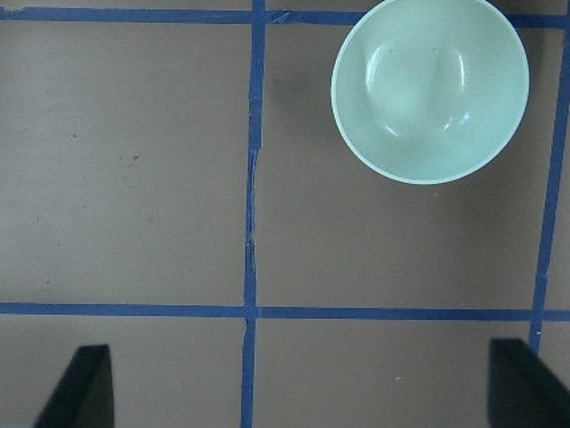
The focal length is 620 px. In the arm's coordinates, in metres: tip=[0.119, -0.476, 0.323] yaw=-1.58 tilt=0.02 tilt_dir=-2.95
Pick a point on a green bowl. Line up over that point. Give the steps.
Green bowl: pixel (430, 86)
Spot straight below the gripper: (265, 152)
Gap right in the image ≈ 0.127 m
Gap up in the image ≈ 0.049 m
Image right, in the arm's axes = (cos(yaw), sin(yaw)) = (cos(-1.58), sin(-1.58)) = (-0.009, -1.000)
Image up, in the arm's axes = (-sin(yaw), cos(yaw)) = (1.000, -0.009)
Move = gap right × image right + gap up × image up = 0.127 × (-0.009, -1.000) + 0.049 × (1.000, -0.009) = (0.048, -0.127) m
Goal = tip + move = (0.119, -0.476) + (0.048, -0.127) = (0.167, -0.603) m
Distance to move = √(0.048² + (-0.127)²) = 0.136 m
Lined up to begin with (within 0.02 m)? 0.136 ≥ 0.02, so no
